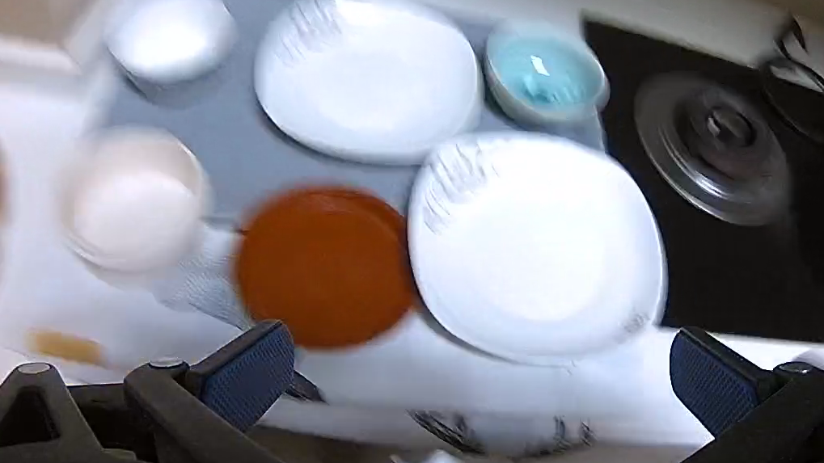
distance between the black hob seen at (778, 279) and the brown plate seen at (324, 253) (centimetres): 45.2
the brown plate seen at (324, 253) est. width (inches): 5.5
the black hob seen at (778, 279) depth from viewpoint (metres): 0.583
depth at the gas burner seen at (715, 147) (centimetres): 61.5
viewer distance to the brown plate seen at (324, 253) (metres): 0.472
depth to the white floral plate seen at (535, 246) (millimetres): 531
